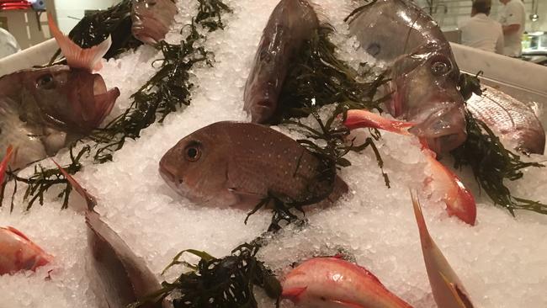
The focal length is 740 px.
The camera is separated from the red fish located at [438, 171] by 48 inches.
